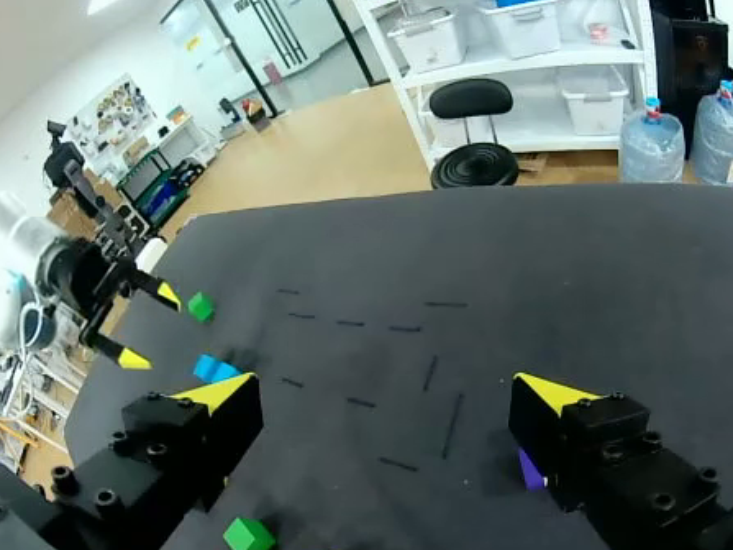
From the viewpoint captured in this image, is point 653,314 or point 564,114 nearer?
point 653,314

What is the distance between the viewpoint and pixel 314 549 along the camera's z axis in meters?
0.228

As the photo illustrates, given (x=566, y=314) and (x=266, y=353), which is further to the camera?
(x=266, y=353)

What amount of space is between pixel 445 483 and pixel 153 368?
1.668 feet

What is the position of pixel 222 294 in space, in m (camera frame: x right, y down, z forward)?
(-0.240, 0.034, 0.541)

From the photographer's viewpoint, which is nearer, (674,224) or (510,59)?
(674,224)

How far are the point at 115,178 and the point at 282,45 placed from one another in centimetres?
315.3

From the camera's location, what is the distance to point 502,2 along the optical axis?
1.014 meters

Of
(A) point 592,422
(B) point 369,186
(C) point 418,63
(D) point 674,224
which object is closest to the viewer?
(A) point 592,422

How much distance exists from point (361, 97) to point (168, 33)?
11.511 ft

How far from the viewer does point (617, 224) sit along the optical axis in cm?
29.2

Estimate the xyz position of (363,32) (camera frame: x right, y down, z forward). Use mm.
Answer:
(-91, -2511, 2965)

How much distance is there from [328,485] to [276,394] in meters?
0.125

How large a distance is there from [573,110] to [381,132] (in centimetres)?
159.5

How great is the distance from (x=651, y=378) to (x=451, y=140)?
5.127 feet

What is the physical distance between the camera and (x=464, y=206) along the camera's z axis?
41.6cm

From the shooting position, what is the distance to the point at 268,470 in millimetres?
300

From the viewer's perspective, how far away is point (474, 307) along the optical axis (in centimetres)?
31.9

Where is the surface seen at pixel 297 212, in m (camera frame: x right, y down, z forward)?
(-0.122, -0.109, 0.598)

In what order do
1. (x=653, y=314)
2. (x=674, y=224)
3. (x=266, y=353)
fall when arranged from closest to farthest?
1. (x=653, y=314)
2. (x=674, y=224)
3. (x=266, y=353)

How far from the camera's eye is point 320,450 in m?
0.294

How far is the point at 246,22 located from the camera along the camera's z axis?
10.639ft

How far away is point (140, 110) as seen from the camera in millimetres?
4231
